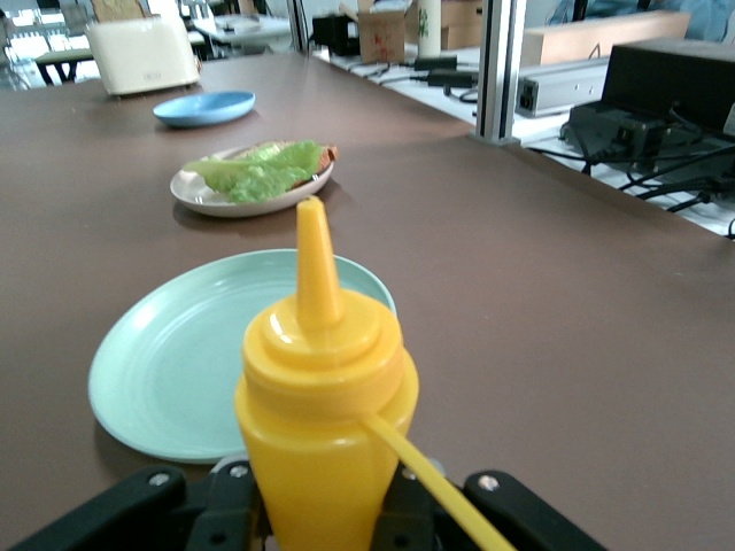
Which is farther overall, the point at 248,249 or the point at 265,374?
the point at 248,249

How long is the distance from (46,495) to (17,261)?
32.5 cm

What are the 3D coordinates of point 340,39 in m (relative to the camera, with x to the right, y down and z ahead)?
(-0.102, -0.809, 1.501)

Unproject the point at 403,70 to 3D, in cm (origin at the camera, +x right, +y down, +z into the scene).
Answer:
(8.8, -55.0, 117.4)

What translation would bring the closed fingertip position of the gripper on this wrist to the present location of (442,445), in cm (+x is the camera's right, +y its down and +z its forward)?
(5.0, 3.3, 8.0)

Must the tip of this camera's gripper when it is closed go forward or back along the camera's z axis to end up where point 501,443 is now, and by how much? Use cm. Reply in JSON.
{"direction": "forward", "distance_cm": 7.8}

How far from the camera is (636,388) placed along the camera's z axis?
264 millimetres

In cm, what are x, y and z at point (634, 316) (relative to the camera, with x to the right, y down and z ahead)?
(18.9, 2.8, 31.6)

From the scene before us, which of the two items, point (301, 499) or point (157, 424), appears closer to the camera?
point (301, 499)

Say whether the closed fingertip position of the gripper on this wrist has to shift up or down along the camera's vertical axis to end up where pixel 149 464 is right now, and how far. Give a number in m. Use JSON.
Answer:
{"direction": "down", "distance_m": 0.045}

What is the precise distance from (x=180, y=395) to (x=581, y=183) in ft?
1.530

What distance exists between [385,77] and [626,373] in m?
1.026

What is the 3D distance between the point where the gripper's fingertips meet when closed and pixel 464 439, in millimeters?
108

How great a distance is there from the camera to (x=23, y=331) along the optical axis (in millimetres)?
360

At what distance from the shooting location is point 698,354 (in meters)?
0.282

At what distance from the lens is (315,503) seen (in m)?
0.098

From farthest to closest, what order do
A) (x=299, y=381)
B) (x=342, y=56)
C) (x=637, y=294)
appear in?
(x=342, y=56)
(x=637, y=294)
(x=299, y=381)

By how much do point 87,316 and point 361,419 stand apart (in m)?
0.365

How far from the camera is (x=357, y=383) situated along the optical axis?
0.087m

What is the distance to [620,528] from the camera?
0.201 metres

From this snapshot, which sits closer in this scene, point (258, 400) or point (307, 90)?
point (258, 400)

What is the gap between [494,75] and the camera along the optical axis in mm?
591

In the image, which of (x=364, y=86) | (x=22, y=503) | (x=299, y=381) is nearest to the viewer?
(x=299, y=381)

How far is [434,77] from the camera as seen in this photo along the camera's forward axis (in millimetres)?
1020

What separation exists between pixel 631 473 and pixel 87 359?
1.170 feet

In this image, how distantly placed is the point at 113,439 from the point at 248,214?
276 mm

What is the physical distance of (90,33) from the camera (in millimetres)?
1062
